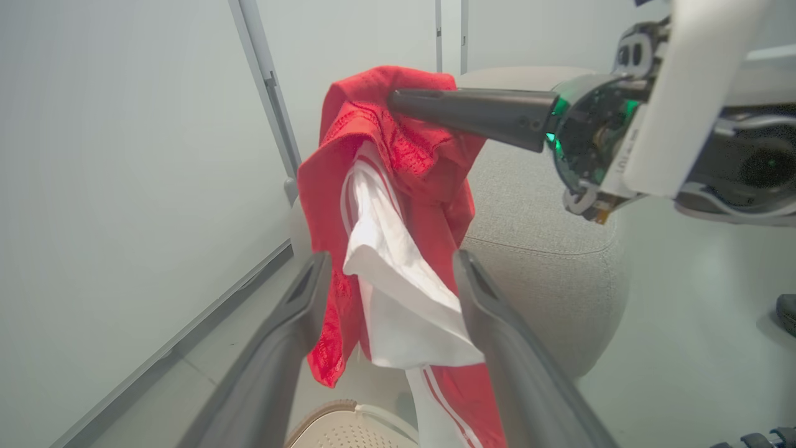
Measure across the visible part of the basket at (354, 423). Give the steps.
Actual span ≈ 15.2 cm
Edge pixels: (300, 423), (408, 423)
Span in the image = 408 - 300 = 108 px
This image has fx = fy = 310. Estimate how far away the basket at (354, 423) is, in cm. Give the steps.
Distance = focal length * actual span / span in the image = 310 * 15.2 / 108 = 43.6 cm
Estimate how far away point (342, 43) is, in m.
0.922
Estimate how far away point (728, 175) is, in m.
0.107
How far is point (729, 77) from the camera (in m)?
0.083
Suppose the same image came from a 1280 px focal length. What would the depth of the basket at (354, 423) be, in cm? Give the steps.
Distance = focal length * actual span / span in the image = 1280 * 15.2 / 108 = 180.1 cm
